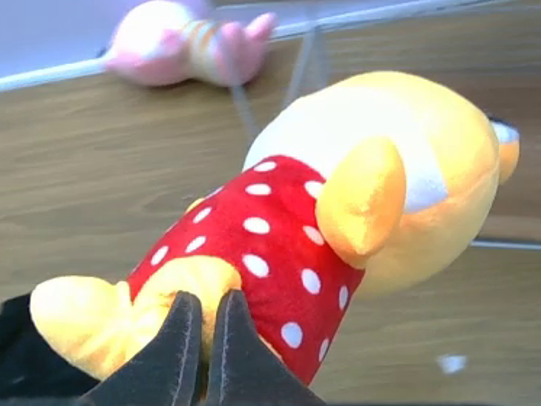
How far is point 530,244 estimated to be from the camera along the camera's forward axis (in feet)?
1.521

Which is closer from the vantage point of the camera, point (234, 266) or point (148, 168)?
point (234, 266)

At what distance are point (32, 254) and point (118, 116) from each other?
201 millimetres

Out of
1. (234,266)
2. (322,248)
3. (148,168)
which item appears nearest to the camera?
(234,266)

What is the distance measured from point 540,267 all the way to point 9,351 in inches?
18.30

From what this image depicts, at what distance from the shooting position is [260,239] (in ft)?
0.528

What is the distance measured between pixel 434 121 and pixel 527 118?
1.260 feet

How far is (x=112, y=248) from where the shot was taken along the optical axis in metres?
0.566

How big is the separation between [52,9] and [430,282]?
56.9 centimetres

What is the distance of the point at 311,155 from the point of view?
0.200 metres

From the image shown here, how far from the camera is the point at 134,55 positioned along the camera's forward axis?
2.116 ft

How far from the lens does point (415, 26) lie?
25.83 inches

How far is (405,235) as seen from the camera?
0.186m

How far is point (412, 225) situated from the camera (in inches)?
7.30

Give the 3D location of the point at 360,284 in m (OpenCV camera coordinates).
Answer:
(0.030, 0.028, 0.194)

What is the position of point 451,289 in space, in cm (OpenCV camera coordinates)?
(14.5, 6.9, 46.1)

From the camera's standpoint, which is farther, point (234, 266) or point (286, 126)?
point (286, 126)

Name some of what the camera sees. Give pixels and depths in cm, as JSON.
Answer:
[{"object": "yellow-orange doll", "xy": [350, 203], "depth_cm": 16.5}]
